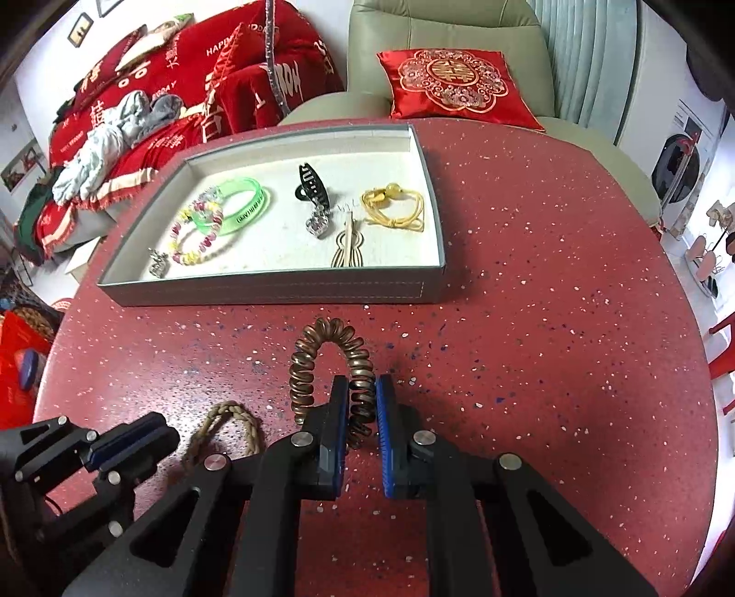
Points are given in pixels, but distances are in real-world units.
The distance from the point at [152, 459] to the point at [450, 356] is 17.5 cm.
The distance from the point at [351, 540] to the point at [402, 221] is 21.1 cm.
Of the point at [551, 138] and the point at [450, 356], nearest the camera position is the point at [450, 356].
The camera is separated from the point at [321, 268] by 15.2 cm.
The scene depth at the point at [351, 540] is 11.0 cm.
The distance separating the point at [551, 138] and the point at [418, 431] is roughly 49.4 cm.
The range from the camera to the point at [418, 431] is 8.5 cm.
